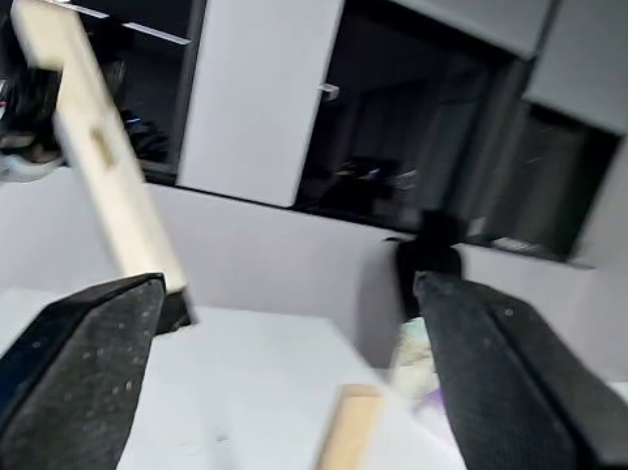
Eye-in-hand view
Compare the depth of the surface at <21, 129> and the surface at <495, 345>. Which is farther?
The surface at <21, 129>
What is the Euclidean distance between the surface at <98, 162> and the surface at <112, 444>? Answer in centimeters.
~25.4 centimeters
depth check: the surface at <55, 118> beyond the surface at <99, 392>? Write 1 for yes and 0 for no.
1
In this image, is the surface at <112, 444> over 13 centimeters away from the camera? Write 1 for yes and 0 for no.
0
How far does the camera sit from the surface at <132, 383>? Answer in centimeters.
~7.9 centimeters
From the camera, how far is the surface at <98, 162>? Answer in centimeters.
~27.9 centimeters
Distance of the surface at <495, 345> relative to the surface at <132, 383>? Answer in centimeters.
~7.0 centimeters
